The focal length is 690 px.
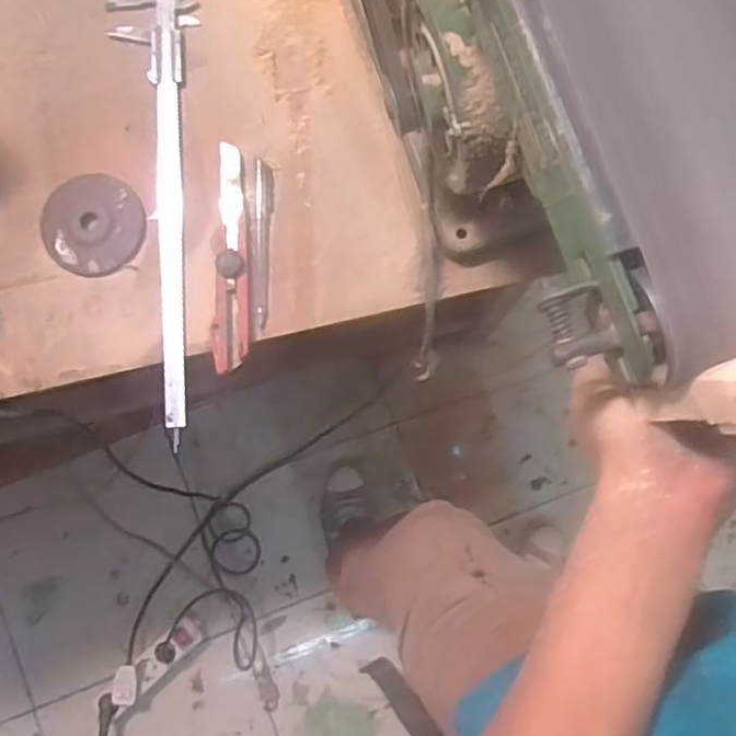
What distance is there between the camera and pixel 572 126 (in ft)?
1.045

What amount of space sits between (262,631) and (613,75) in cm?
112.6

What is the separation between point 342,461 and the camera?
1.267 metres

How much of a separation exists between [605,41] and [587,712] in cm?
31.2

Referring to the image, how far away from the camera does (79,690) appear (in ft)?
3.937

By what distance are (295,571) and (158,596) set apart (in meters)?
0.251

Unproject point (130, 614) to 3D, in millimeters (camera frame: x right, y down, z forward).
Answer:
(-422, 439, 1219)

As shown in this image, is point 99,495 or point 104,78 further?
point 99,495

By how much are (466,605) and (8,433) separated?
3.816 feet

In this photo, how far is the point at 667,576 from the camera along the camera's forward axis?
33.6cm

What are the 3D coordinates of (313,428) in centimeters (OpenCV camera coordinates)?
(-10.0, 11.2, 126.7)

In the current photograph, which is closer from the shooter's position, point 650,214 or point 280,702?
point 650,214

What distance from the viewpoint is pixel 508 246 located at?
1.885ft

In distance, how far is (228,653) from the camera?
1.225 meters

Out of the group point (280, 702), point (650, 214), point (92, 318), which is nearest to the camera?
point (650, 214)

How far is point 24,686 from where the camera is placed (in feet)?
4.013

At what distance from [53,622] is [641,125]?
4.238 ft

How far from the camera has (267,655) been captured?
4.009 feet

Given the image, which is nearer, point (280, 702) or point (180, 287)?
point (180, 287)

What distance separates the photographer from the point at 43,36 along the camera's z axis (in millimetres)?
617

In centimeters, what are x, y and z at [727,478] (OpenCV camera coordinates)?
(18.2, 5.6, 35.2)

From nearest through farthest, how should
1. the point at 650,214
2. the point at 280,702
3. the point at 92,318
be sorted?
the point at 650,214 → the point at 92,318 → the point at 280,702

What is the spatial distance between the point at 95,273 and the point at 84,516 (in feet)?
2.662
